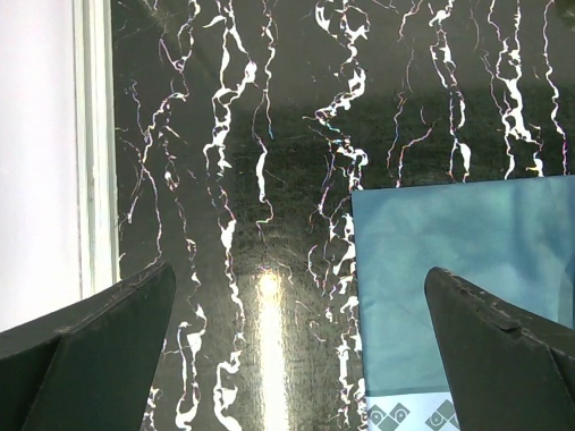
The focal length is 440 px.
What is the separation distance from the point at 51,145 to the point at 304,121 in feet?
0.808

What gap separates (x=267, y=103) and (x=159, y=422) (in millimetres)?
331

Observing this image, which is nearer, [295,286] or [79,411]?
[79,411]

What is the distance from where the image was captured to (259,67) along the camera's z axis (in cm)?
44.2

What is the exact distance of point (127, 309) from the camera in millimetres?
114

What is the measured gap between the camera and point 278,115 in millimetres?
438

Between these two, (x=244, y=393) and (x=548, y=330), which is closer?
(x=548, y=330)

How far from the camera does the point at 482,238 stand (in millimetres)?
411

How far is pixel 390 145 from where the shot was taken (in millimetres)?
426

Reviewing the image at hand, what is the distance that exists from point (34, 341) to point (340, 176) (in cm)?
36.5

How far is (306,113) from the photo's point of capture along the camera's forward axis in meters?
0.435

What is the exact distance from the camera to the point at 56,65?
44.8 cm

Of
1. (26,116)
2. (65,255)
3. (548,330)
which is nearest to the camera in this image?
(548,330)

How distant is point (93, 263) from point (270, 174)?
0.651ft

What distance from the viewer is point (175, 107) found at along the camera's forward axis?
1.469 feet

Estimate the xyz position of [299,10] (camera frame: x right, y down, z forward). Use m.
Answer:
(0.013, -0.204, 0.441)

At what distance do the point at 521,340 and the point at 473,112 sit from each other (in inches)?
15.02

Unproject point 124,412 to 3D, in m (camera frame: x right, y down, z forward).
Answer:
(-0.041, 0.050, 0.112)

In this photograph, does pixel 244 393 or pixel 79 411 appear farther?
pixel 244 393

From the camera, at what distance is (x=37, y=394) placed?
0.252 ft

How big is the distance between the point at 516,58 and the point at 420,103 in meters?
0.103

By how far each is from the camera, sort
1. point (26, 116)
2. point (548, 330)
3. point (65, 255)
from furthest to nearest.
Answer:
point (65, 255) > point (26, 116) > point (548, 330)

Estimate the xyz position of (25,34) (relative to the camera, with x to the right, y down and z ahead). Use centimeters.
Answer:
(-23.6, -16.3, 40.6)
